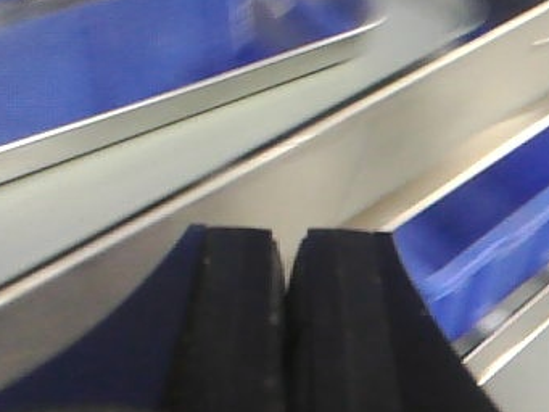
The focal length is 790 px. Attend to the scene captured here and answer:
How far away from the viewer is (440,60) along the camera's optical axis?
1.301 ft

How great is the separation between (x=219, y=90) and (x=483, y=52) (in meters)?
0.149

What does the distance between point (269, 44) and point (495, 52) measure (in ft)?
0.394

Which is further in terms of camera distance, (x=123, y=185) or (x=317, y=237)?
(x=123, y=185)

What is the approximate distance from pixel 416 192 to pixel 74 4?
0.220 m

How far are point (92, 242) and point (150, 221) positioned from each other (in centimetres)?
2.5

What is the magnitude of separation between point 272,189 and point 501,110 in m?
0.172

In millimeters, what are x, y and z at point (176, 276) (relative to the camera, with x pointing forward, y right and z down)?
(102, -12, 9)

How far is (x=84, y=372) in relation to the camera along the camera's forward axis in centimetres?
8.1

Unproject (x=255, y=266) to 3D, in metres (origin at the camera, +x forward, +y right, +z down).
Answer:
(0.105, -0.003, 0.008)

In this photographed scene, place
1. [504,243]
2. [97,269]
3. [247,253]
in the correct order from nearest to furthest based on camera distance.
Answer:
[247,253], [97,269], [504,243]

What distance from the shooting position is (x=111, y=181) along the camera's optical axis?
0.320m

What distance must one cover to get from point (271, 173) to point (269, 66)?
5.5 centimetres

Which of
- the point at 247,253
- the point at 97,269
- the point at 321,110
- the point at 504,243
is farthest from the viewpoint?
the point at 504,243

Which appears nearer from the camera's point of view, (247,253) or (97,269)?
(247,253)

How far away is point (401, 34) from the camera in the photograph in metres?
0.420

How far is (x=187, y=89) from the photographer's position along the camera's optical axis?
0.339m

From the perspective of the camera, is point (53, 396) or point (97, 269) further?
point (97, 269)

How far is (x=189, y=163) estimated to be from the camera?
1.083 ft

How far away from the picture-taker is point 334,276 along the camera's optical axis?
10.2 cm

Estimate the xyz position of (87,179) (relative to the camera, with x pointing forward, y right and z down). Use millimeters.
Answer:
(321, -75, -11)

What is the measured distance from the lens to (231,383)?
0.083 metres

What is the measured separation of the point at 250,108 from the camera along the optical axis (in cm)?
36.2
